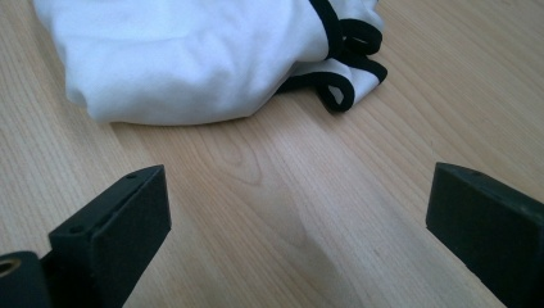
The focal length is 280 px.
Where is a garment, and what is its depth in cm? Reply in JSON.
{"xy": [193, 58], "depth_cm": 12.5}
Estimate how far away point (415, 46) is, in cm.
20.9
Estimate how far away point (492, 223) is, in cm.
6.6
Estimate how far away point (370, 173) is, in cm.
15.2
